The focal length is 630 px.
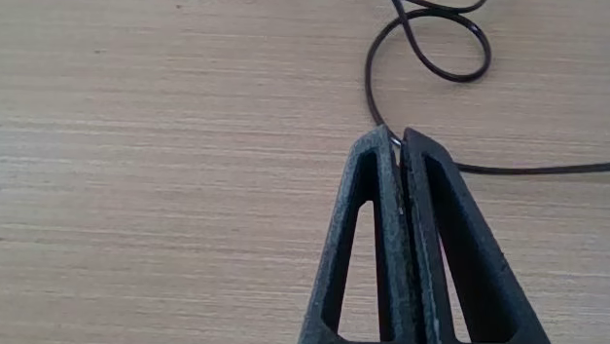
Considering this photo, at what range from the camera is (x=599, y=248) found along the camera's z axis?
27.2cm

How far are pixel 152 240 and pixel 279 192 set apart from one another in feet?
0.20

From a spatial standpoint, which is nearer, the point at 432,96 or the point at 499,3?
the point at 432,96

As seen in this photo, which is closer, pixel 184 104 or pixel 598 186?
pixel 598 186

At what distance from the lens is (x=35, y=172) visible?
308 mm

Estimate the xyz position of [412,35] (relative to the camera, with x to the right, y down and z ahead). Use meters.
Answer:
(0.062, -0.078, 0.359)

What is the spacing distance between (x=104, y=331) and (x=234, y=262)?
5.8cm

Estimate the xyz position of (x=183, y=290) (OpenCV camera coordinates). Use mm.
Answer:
(-50, 49, 265)

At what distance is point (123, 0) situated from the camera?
39.5 centimetres

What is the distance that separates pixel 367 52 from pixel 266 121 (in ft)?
0.25

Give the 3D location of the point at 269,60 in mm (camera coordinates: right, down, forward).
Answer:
(-20, -62, 356)

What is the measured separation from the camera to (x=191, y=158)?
0.31 m

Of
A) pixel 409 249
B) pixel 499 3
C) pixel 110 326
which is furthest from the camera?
pixel 499 3

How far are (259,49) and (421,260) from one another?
285 mm

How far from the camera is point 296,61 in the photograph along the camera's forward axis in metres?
0.36

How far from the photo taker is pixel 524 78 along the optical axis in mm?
344

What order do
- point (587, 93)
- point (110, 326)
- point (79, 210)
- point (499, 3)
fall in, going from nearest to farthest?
point (110, 326) < point (79, 210) < point (587, 93) < point (499, 3)

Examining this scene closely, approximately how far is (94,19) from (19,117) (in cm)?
8.3

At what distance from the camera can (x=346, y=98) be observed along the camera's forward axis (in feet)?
1.10

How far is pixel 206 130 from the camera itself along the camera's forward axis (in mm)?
324

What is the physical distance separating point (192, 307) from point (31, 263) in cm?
7.4

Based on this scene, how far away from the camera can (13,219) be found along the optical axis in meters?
0.29

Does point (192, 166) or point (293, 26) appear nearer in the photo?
point (192, 166)
